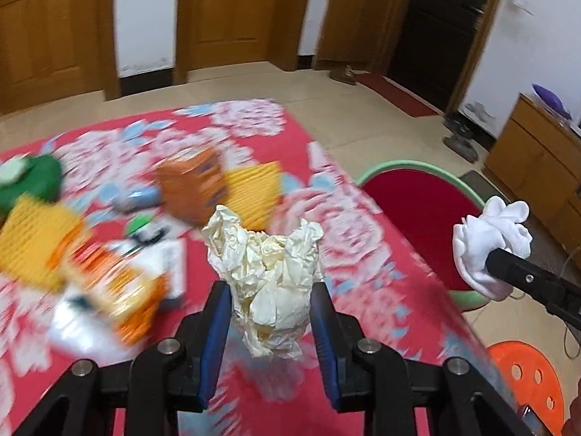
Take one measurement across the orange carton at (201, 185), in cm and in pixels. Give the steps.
Real size ≈ 5.9 cm
Endpoints: (160, 196), (226, 180)
Apparent size = √((226 − 160)² + (196 − 180)²) = 68 px
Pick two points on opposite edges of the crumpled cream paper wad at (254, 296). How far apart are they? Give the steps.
Real size ≈ 5.2 cm
Endpoints: (246, 346), (265, 233)
Apparent size = √((265 − 246)² + (346 − 233)²) = 115 px
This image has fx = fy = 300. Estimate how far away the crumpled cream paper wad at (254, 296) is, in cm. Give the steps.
Distance from the camera = focal length × real size / apparent size = 300 × 5.2 / 115 = 13.6 cm
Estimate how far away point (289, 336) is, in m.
0.122
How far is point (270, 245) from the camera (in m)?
0.130
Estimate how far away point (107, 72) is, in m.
1.400
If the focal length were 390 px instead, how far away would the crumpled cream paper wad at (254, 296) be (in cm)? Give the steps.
Distance from the camera = focal length × real size / apparent size = 390 × 5.2 / 115 = 17.6 cm
